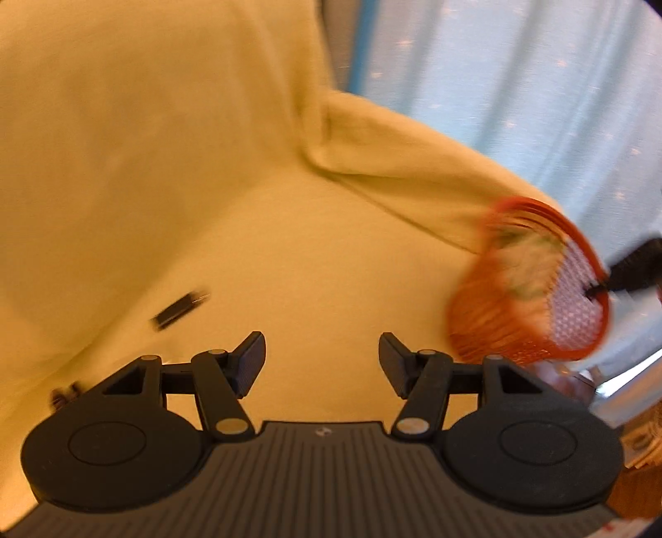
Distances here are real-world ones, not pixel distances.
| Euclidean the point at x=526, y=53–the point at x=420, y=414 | 59 centimetres |
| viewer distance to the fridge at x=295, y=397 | not found |
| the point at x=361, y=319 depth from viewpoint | 41 centimetres |
